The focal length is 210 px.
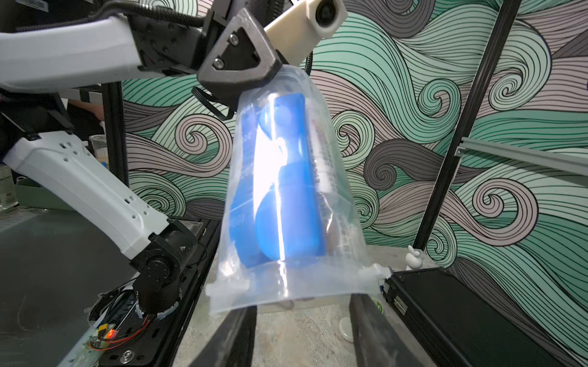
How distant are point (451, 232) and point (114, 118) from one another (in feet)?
3.462

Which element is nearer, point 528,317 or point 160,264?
point 160,264

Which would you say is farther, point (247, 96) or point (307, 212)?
point (247, 96)

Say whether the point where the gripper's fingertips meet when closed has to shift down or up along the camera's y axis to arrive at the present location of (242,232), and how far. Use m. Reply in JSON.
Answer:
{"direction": "up", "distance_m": 0.030}

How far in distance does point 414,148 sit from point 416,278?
394 millimetres

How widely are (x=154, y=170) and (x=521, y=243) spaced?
1014 millimetres

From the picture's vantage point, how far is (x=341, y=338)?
412 millimetres

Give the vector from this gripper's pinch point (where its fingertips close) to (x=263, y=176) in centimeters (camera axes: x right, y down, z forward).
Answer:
(-1.8, -5.3, 0.5)

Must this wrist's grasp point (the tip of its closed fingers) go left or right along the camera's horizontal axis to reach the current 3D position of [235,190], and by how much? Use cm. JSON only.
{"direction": "left", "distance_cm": 3.4}

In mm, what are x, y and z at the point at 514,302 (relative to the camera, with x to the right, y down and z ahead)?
(527, 280, 506)

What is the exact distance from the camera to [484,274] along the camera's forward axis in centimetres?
57.9

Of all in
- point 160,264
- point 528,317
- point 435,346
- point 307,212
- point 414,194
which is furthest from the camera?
point 414,194

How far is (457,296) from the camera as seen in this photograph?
497 mm

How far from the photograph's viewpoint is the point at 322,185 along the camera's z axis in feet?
0.323

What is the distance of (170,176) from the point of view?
632mm

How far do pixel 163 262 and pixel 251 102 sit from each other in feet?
1.021

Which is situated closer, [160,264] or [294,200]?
[294,200]

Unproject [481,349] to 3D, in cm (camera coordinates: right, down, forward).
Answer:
(33.0, 28.5, 37.3)

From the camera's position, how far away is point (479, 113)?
645mm

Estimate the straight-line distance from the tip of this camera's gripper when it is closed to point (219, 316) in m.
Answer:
0.388

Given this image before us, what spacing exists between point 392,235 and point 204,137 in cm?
74.5

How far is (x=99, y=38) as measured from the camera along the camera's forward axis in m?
0.231

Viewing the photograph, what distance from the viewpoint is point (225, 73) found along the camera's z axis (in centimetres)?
15.7

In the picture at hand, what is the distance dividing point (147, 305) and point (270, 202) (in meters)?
0.404

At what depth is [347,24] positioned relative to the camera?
1.896ft

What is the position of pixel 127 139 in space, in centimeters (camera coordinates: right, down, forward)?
(-49.3, -11.2, 58.9)

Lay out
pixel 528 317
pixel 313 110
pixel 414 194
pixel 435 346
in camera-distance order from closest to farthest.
pixel 313 110, pixel 435 346, pixel 528 317, pixel 414 194
